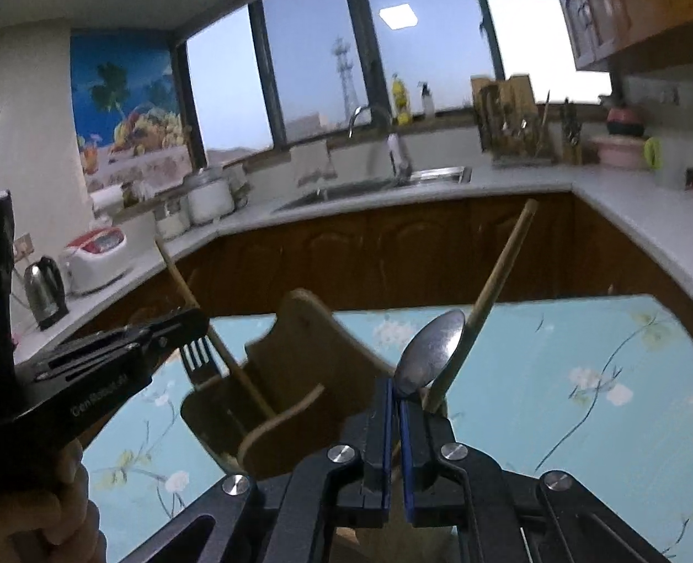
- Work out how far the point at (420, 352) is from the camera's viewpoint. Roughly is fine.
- about 4 inches
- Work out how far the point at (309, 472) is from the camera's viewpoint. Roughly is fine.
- about 3 inches
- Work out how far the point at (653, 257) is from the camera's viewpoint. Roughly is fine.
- about 15 inches
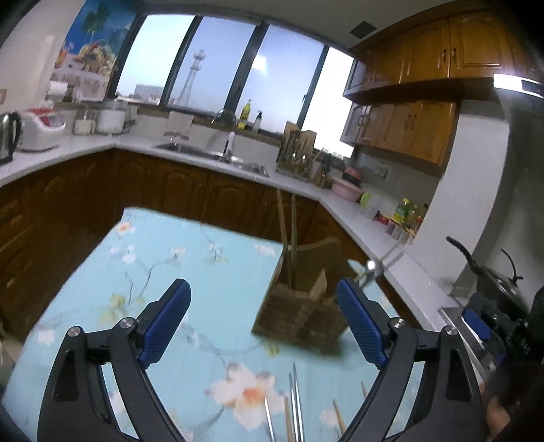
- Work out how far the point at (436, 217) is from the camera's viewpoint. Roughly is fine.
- about 28 inches
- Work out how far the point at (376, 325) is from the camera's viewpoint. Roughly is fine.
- about 3 inches
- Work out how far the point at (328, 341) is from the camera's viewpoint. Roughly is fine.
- about 12 inches
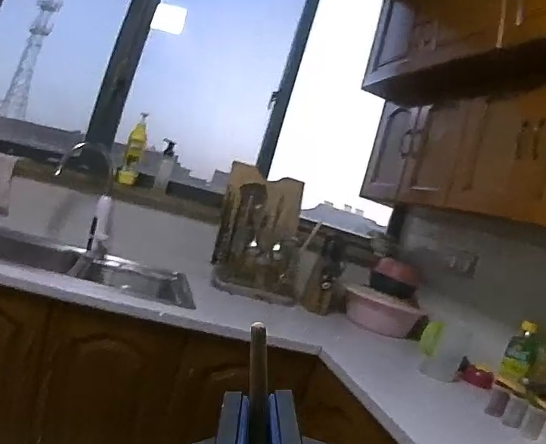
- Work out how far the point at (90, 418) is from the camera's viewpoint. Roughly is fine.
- about 43 inches
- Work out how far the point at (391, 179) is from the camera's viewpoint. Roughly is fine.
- about 66 inches
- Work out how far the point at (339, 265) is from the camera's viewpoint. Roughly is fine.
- about 63 inches
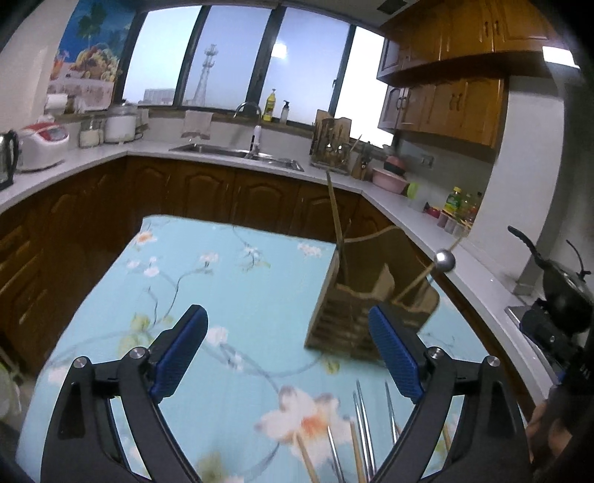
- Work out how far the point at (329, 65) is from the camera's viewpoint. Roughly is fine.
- about 58 inches
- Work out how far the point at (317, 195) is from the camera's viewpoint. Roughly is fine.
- about 50 inches
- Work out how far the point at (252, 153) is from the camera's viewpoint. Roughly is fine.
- about 59 inches
